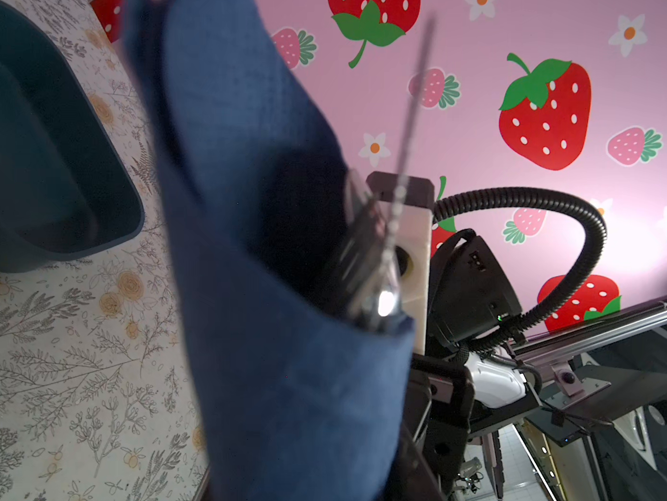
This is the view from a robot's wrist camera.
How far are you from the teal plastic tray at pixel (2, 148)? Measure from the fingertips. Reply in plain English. About 44.4 centimeters straight-line.
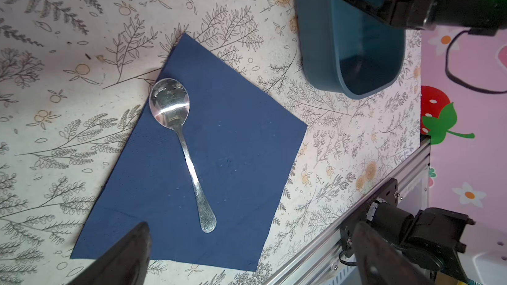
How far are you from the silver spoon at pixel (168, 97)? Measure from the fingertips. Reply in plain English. About 13.6 centimeters straight-line.
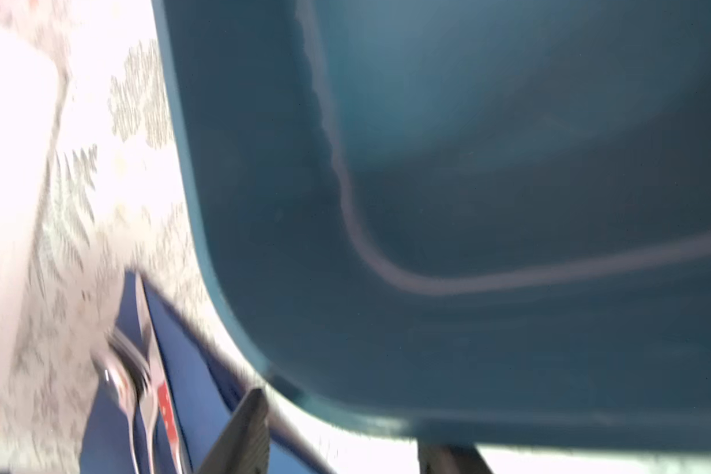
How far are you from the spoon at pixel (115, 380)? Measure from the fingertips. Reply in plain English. About 21.1 centimeters straight-line.
